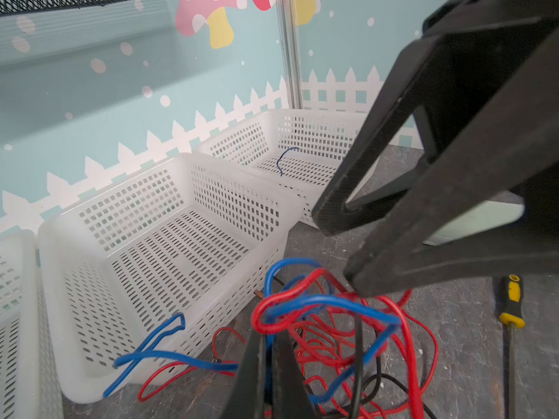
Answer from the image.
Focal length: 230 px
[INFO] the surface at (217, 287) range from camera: 21.0 cm.
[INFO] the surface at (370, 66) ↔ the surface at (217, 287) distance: 59.5 cm.
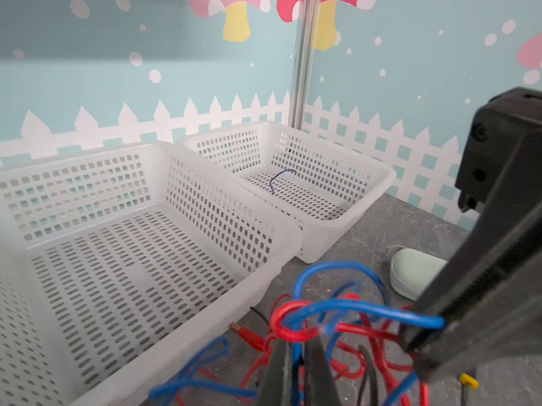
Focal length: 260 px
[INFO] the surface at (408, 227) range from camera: 49.6 cm.
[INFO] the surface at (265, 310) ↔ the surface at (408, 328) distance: 27.9 cm.
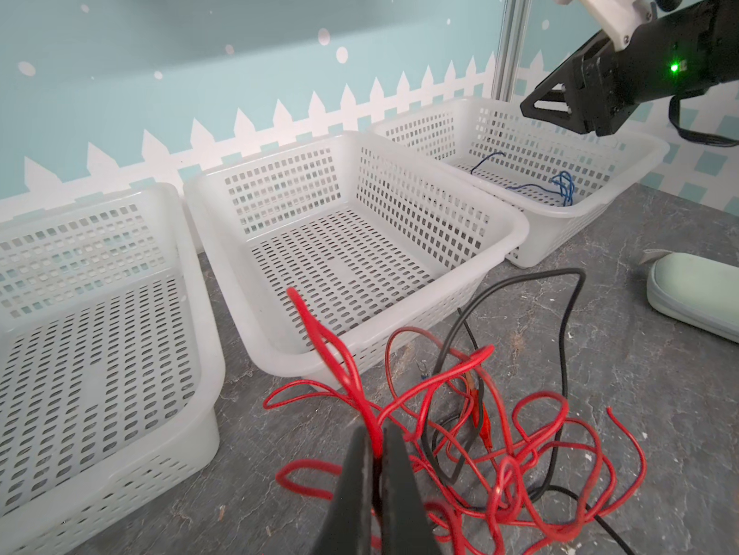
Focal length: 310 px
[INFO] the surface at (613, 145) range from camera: 42.6 cm.
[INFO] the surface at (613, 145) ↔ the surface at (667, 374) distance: 30.2 cm.
